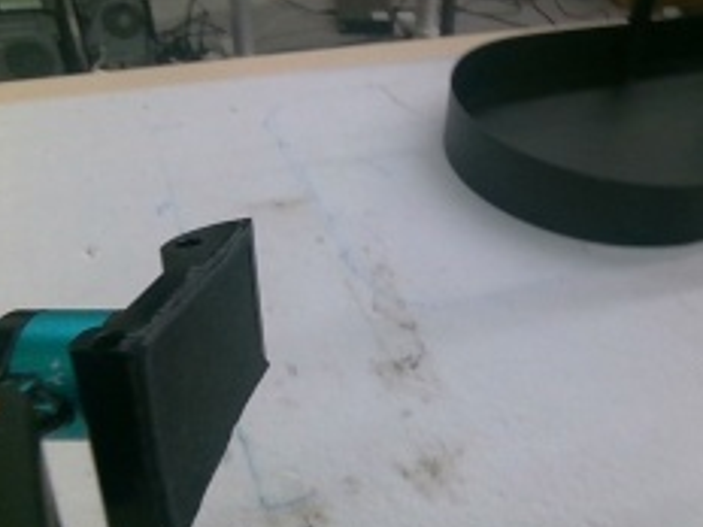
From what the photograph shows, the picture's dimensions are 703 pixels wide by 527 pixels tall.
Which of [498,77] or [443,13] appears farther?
[443,13]

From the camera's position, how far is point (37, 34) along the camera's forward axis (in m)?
1.285

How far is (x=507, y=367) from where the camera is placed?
0.679 feet

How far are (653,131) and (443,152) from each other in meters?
0.117

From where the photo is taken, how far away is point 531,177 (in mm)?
254

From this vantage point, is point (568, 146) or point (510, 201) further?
point (568, 146)

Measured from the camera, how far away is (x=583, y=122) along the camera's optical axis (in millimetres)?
335

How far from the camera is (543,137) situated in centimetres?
32.1

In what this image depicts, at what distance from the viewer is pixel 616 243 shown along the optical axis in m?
0.254

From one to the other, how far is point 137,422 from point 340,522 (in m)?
0.111

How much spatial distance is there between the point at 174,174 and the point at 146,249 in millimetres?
53

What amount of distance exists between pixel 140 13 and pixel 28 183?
4.406 ft

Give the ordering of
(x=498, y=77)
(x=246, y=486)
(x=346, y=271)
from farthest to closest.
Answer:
(x=498, y=77) > (x=346, y=271) > (x=246, y=486)

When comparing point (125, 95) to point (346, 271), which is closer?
point (346, 271)

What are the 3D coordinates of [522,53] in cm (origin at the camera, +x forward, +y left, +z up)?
(34.7, -9.3, 11.4)

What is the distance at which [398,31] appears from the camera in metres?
2.112

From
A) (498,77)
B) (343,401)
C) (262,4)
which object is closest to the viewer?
(343,401)

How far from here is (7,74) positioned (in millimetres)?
1303

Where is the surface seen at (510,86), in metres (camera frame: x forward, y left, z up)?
(0.351, -0.087, 0.097)

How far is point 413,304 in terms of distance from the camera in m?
0.231

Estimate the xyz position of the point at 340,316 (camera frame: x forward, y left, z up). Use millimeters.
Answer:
(227, 3, -18)

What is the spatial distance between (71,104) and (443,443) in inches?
10.47

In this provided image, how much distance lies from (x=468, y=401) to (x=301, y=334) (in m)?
0.059
